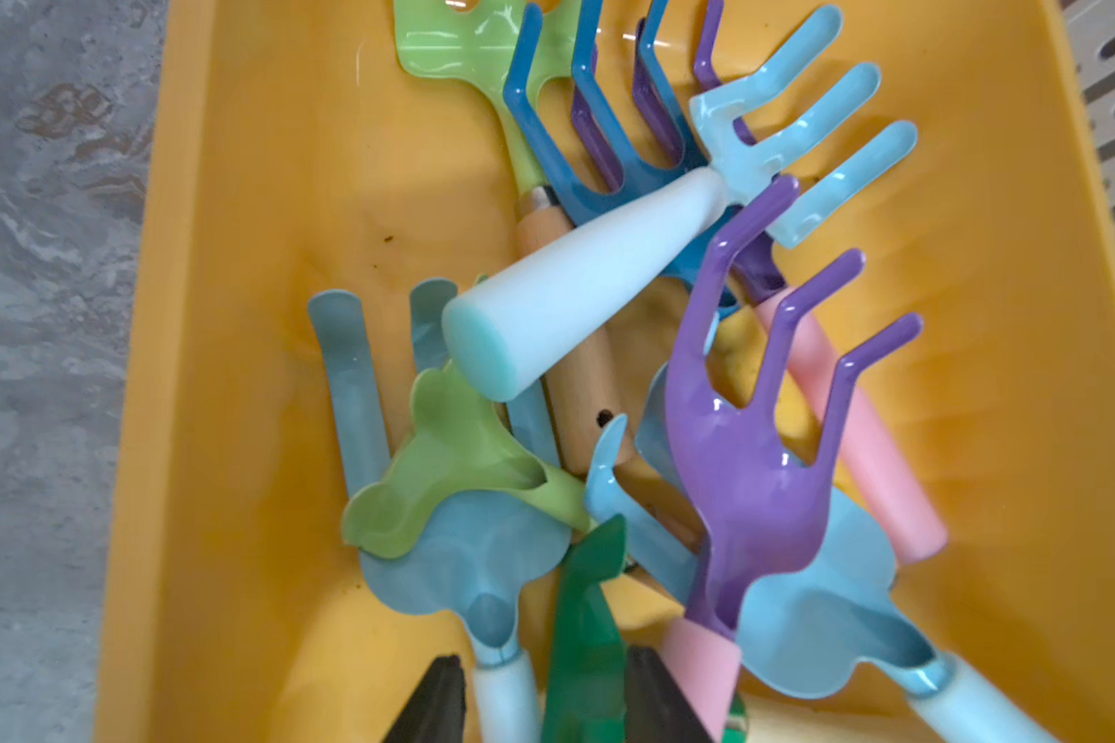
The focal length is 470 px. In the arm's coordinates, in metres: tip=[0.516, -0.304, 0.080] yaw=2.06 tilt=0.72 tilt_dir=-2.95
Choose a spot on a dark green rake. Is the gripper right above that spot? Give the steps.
Dark green rake: at (582, 663)
Spot straight below the gripper: (514, 632)
Gap right in the image: about 0.017 m
Gap up in the image: about -0.008 m
Image right, in the arm's axes = (cos(yaw), sin(yaw)) = (cos(2.06), sin(2.06)) = (-0.470, 0.883)
Image up, in the arm's axes = (-sin(yaw), cos(yaw)) = (-0.883, -0.470)
Move = gap right * image right + gap up * image up = 0.017 * (-0.470, 0.883) + (-0.008) * (-0.883, -0.470) = (-0.001, 0.019) m
Target = tip + move = (0.516, -0.304) + (-0.001, 0.019) = (0.515, -0.285) m
Length of the move = sqrt((-0.001)^2 + 0.019^2) = 0.019 m
Lined up (within 0.02 m)? 0.019 < 0.02, so yes
